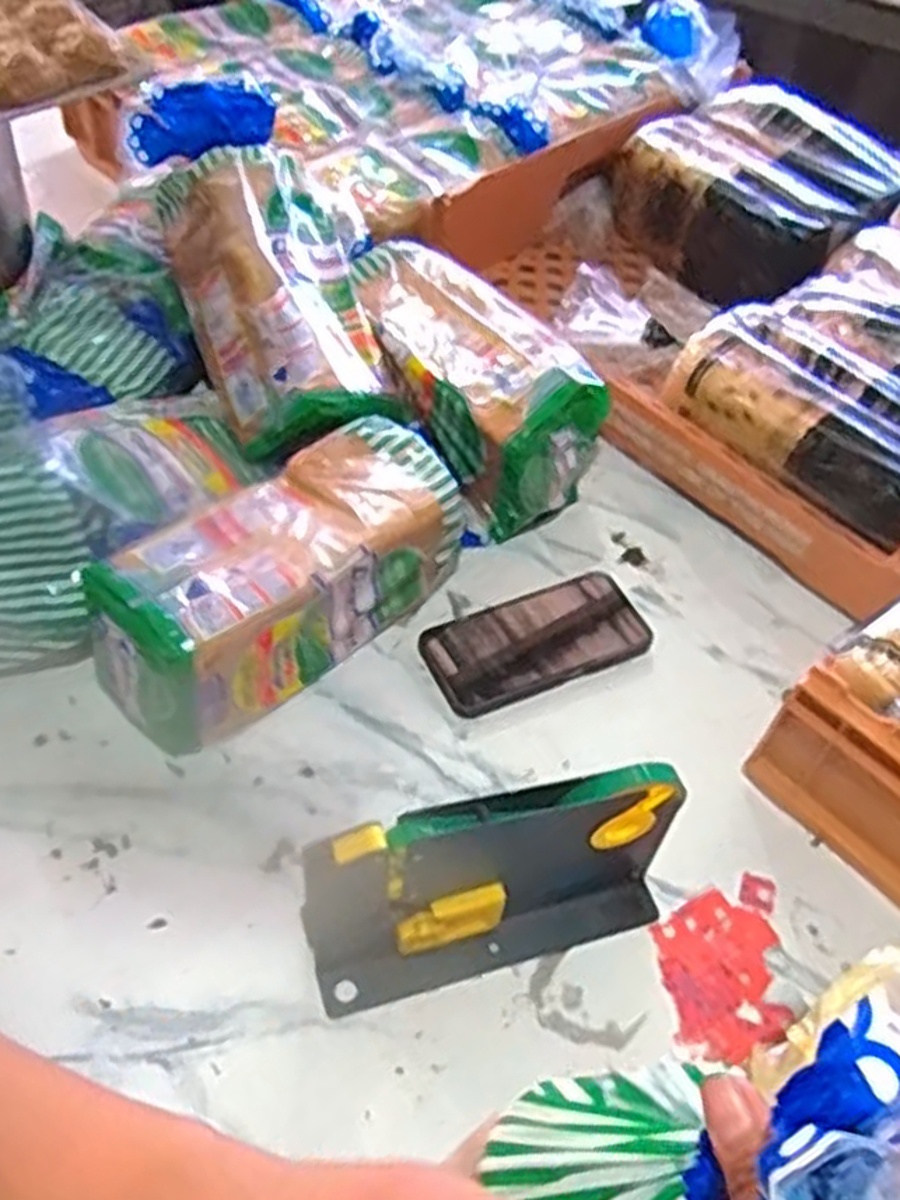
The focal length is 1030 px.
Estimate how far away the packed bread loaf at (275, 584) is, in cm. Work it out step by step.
Opposite edges: (99, 685), (458, 485)
True size ≈ 29.4 cm
Size in pixels = √((458 - 99)² + (685 - 485)²) = 411 px
Distance from the camera = focal length · true size / size in pixels = 1030 · 29.4 / 411 = 73.7 cm
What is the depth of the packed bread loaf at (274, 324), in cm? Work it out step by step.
Opposite edges: (236, 147), (323, 434)
True size ≈ 24.4 cm
Size in pixels = √((323 - 236)² + (434 - 147)²) = 300 px
Distance from the camera = focal length · true size / size in pixels = 1030 · 24.4 / 300 = 83.8 cm
